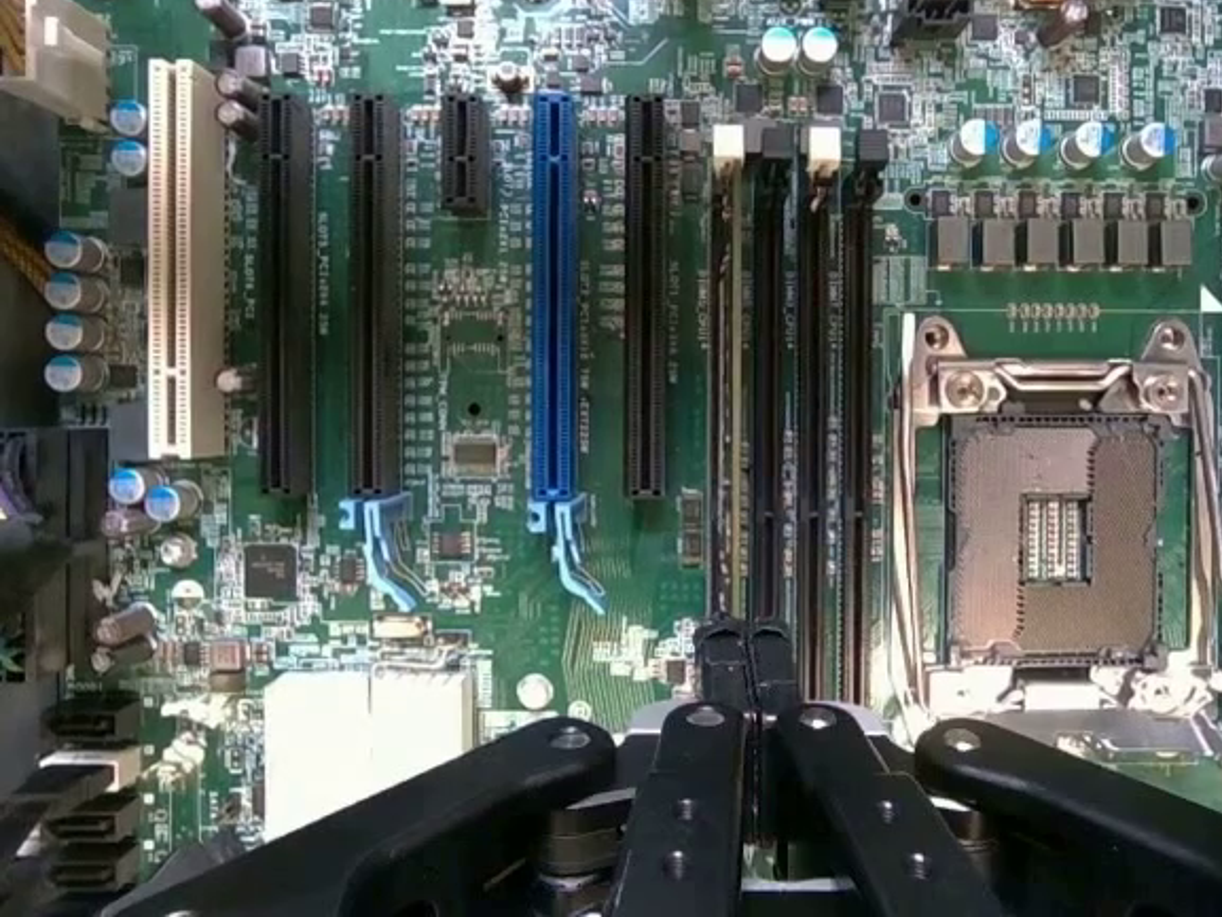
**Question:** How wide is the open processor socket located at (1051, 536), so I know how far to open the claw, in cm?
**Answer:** 7.7

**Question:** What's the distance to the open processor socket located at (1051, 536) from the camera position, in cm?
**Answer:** 19.4

